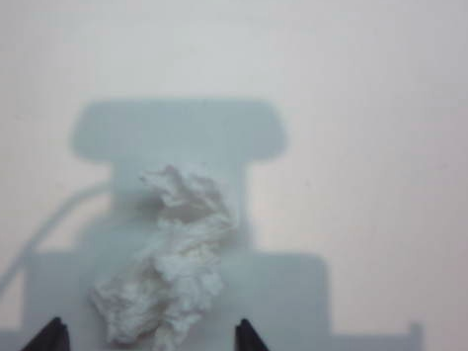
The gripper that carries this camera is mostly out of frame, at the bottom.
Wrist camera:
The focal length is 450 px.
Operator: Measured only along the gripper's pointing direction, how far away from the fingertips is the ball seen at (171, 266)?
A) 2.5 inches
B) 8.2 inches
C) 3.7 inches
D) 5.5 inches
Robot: A)
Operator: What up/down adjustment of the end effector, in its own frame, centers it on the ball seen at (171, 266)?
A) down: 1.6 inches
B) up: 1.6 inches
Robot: A)
